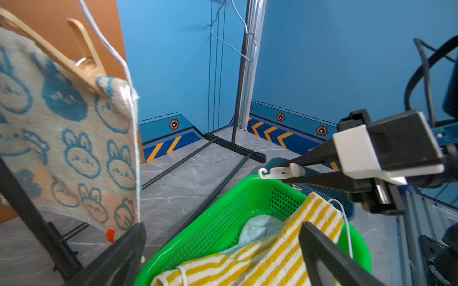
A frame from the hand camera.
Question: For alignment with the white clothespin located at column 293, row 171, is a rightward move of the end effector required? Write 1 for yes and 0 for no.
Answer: 1

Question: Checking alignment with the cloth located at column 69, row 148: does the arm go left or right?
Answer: left

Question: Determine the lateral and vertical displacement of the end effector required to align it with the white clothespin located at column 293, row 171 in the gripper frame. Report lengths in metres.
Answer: right 0.085 m; down 0.033 m

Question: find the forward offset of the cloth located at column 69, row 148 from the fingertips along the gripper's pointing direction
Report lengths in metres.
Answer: 0.110 m

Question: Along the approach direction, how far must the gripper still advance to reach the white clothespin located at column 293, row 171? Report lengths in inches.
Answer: 3.9 in

